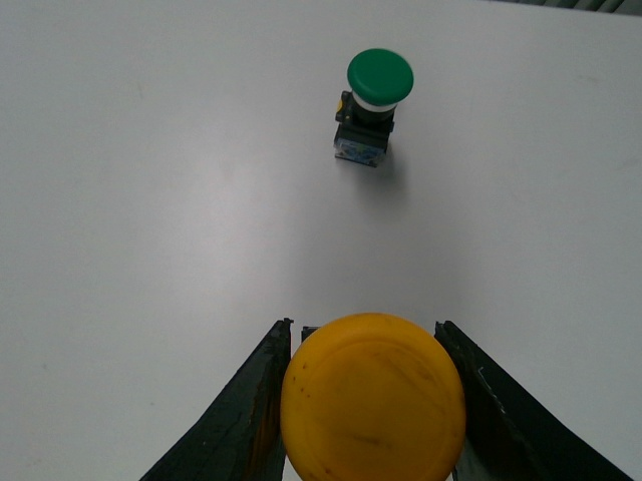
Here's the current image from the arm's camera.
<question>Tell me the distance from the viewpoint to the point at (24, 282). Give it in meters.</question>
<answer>About 0.238 m</answer>
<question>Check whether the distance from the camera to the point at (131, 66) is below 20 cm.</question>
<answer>No</answer>
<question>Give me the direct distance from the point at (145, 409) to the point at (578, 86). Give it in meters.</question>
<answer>About 0.389 m</answer>
